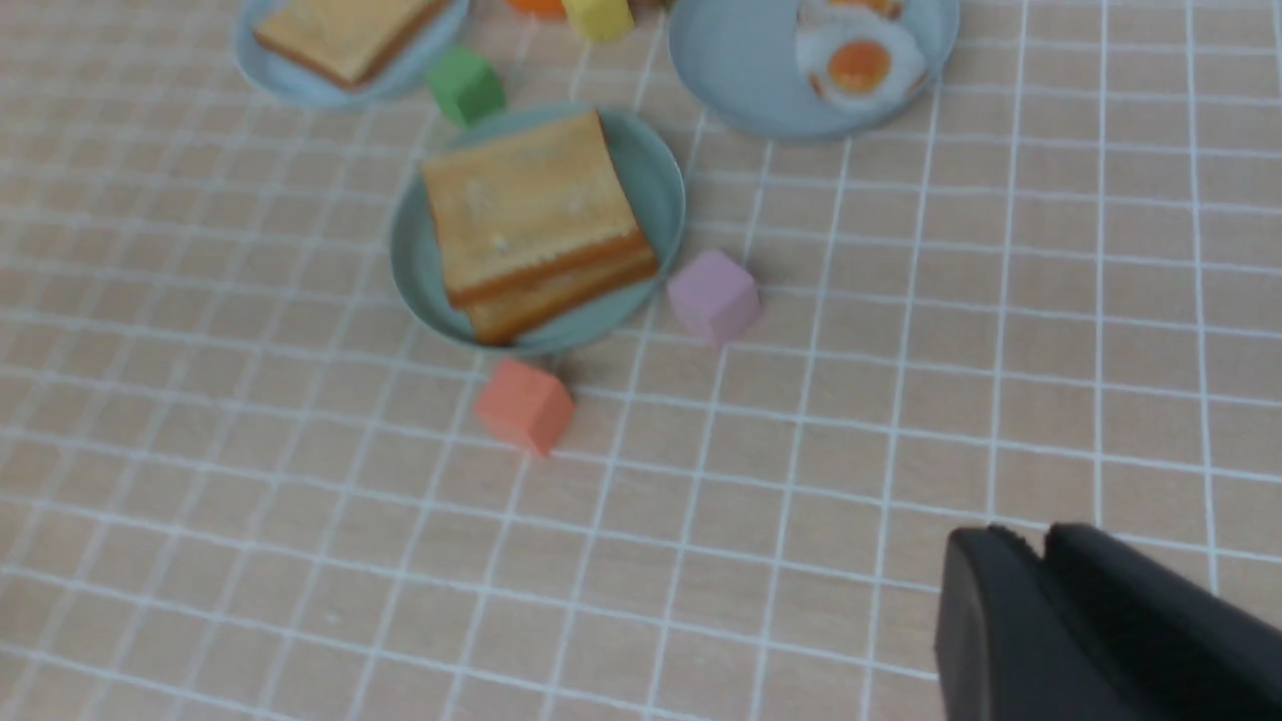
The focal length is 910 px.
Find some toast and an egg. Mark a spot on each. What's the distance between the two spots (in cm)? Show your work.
Toast: pixel (527, 201), depth ≈ 52.2 cm
Egg: pixel (861, 61), depth ≈ 57.5 cm
Difference in the image plane ≈ 22.6 cm
Depth difference = 57.5 − 52.2 = 5.3 cm
Distance = √(difference in the image plane² + depth difference²) = √(22.6² + 5.3²) = 23.2 cm
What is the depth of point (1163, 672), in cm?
8.3
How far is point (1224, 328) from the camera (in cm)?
46.3
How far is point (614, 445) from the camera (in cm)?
49.4
